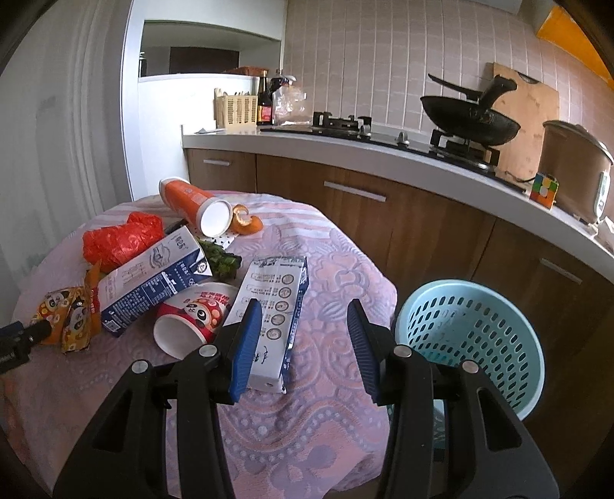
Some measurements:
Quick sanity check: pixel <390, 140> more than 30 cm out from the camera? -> yes
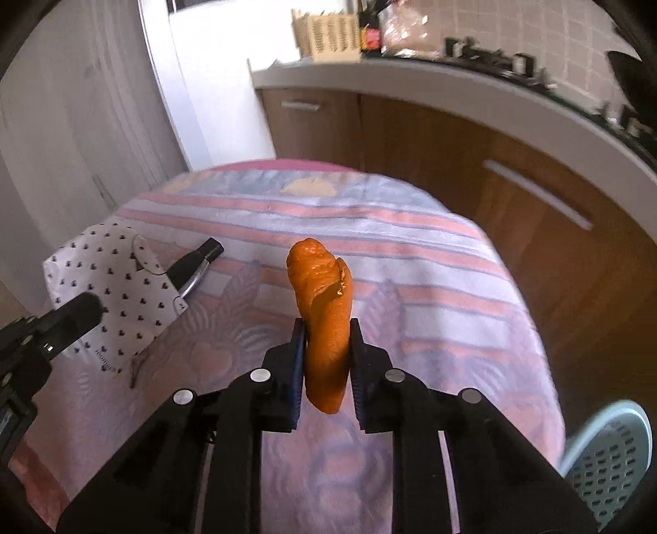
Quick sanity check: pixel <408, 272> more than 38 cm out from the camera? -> no
